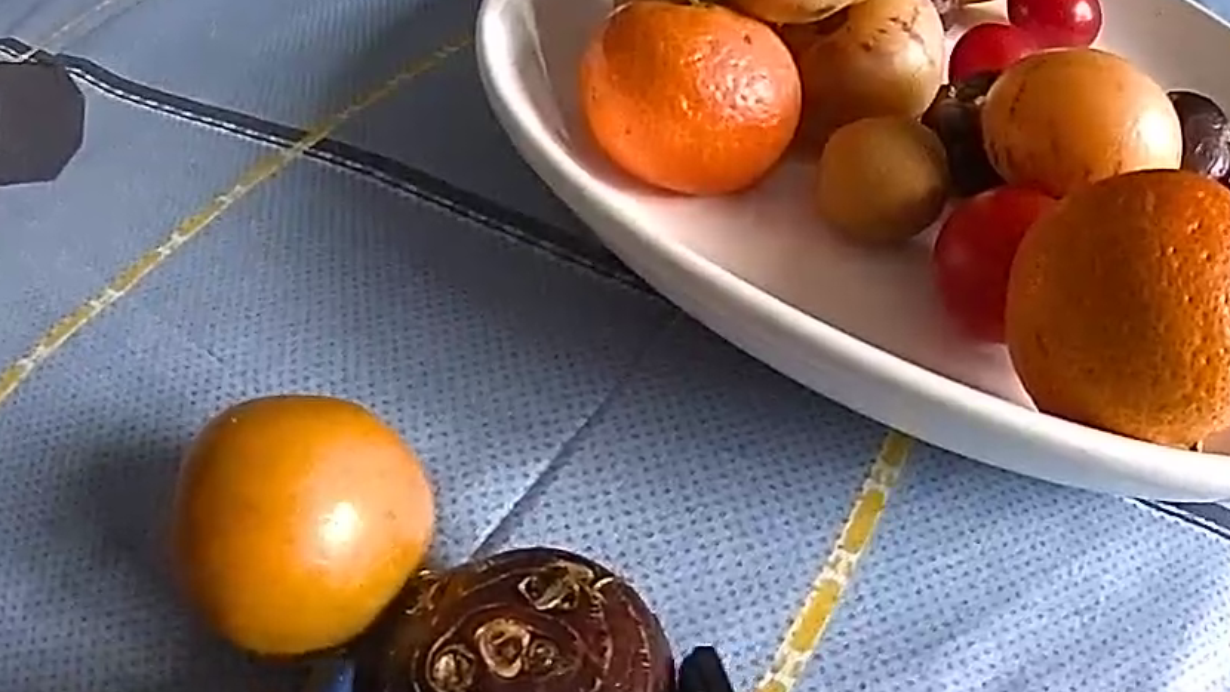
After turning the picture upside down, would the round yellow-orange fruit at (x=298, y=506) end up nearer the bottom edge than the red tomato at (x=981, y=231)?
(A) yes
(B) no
B
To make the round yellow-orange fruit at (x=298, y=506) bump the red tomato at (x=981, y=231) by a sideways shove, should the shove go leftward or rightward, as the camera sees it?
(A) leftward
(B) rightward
B
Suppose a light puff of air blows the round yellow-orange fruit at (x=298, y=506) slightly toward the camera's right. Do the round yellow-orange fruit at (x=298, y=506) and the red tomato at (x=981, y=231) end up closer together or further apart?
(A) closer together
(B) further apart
A
